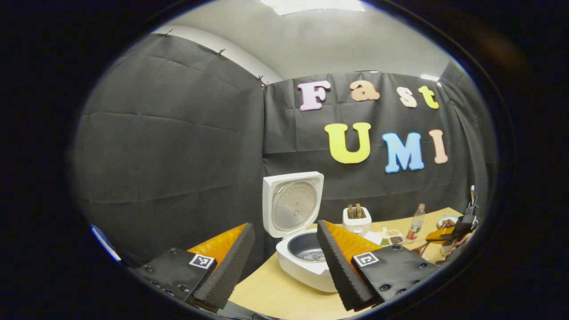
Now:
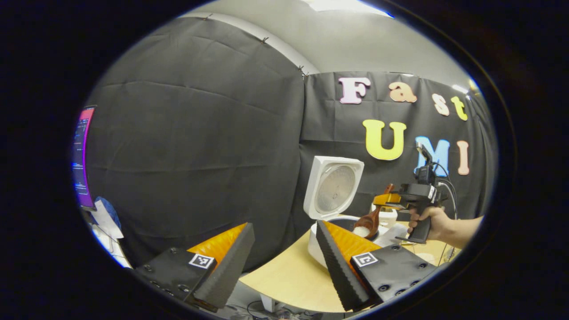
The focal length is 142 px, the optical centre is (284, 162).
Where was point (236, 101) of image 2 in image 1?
[190, 123]
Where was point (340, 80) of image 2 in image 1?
[299, 86]
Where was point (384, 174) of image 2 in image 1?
[353, 177]
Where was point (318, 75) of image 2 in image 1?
[277, 84]
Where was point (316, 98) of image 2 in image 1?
[276, 108]
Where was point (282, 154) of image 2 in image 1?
[245, 171]
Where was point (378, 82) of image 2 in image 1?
[339, 83]
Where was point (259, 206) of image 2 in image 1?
[230, 225]
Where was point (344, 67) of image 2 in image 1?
[306, 71]
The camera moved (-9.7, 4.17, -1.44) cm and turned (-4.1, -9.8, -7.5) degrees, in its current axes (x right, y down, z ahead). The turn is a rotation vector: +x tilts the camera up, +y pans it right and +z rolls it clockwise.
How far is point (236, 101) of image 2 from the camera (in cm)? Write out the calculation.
Same point in image 1: (190, 123)
Lens distortion: too large to triangulate
Depth by eye ≈ 71.8 cm
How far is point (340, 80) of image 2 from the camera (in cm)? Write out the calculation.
Same point in image 1: (299, 86)
Lens distortion: too large to triangulate
Depth by eye ≈ 111.5 cm
